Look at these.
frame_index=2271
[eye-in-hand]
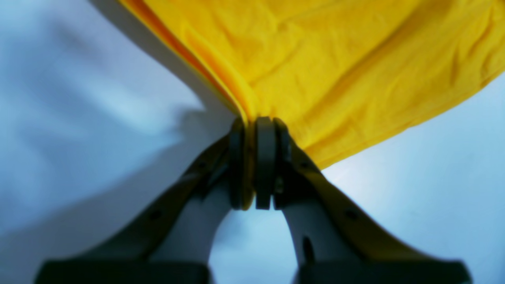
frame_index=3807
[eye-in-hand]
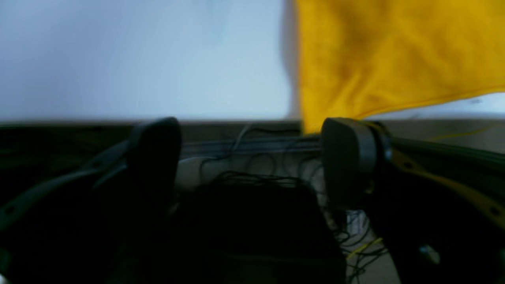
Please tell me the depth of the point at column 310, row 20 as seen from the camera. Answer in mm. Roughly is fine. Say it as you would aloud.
one hundred forty millimetres
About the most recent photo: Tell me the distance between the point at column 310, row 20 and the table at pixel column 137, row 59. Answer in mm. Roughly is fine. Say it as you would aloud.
one hundred twenty-four millimetres
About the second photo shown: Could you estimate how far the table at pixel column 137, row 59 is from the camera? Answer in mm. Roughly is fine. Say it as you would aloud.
one hundred fifty-five millimetres
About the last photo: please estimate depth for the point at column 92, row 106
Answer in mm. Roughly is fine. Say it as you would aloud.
one hundred sixty-two millimetres
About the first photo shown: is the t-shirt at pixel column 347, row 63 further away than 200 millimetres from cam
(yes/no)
no
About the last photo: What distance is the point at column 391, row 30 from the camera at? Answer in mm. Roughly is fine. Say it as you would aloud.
one hundred forty millimetres
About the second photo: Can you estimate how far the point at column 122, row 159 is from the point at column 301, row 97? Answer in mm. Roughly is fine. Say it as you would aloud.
one hundred eleven millimetres
